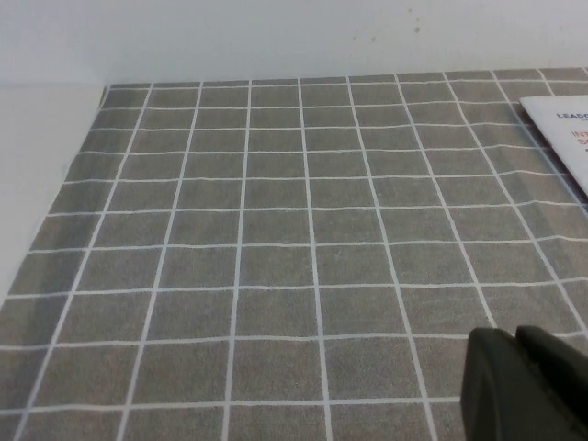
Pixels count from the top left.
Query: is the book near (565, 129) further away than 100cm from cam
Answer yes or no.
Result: No
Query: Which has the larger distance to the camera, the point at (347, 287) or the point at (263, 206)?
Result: The point at (263, 206)
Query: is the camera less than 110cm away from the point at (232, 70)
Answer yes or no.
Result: Yes
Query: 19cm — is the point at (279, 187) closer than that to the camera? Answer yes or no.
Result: No
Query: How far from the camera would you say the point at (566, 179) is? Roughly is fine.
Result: 46cm
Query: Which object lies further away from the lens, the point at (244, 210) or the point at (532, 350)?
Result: The point at (244, 210)
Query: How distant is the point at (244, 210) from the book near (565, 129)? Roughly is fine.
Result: 31cm
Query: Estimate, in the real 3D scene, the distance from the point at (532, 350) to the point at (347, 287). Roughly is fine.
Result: 26cm
